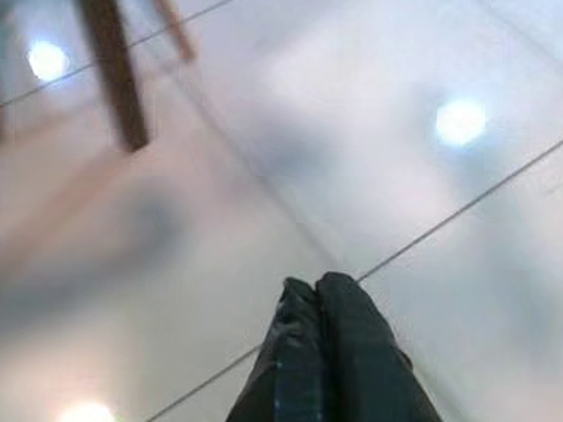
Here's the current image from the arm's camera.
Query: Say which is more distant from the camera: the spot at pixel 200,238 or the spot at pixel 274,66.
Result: the spot at pixel 274,66
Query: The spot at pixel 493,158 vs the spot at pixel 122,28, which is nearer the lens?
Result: the spot at pixel 122,28
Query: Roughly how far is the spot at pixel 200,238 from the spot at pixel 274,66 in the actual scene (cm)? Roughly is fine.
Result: 33 cm
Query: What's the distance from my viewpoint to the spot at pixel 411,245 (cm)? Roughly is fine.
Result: 85 cm
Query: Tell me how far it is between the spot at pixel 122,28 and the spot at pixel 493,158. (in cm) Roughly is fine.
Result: 58 cm
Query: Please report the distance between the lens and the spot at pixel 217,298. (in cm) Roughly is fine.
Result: 79 cm
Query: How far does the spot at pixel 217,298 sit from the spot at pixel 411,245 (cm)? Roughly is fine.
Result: 28 cm
